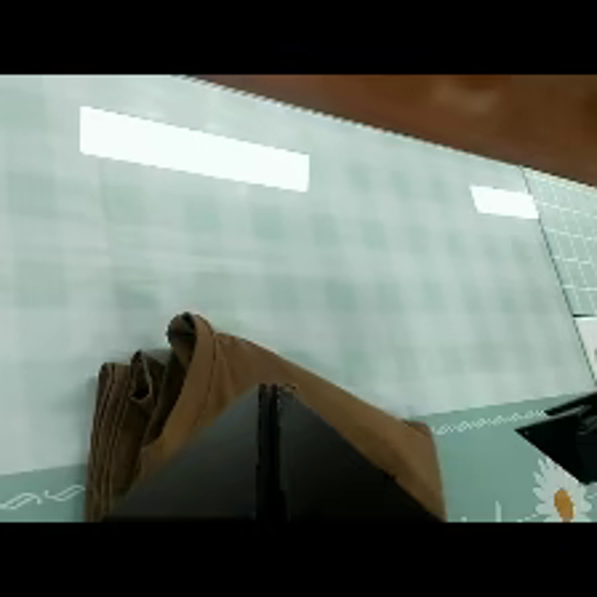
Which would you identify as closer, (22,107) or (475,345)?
(22,107)

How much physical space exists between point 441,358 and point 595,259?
18.70 inches

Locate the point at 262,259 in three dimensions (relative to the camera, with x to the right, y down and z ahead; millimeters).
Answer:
(-15, -47, 615)

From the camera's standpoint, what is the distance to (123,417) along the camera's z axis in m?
0.460

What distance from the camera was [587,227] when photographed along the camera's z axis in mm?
1062

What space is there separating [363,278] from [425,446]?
0.187 meters

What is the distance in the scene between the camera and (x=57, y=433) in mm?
447

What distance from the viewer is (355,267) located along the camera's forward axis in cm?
69.1

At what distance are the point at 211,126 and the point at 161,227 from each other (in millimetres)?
139

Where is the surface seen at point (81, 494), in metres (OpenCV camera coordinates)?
(-0.136, 0.128, 0.442)

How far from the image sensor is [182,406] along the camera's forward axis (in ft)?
1.506

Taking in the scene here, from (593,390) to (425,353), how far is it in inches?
13.19

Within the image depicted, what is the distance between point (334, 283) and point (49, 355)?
306mm

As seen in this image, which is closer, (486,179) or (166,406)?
(166,406)

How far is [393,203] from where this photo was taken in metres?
0.768

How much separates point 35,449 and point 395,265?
44.6cm

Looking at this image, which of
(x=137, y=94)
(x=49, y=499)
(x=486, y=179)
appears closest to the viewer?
(x=49, y=499)

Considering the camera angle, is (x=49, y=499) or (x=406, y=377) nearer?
(x=49, y=499)

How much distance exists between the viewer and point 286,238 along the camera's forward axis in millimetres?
644

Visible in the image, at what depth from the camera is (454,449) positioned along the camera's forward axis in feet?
2.252

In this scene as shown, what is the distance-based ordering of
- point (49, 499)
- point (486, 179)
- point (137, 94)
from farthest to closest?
point (486, 179) > point (137, 94) > point (49, 499)

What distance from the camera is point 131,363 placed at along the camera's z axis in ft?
1.555

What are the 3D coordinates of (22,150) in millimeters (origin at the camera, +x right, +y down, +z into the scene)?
(-201, -125, 503)
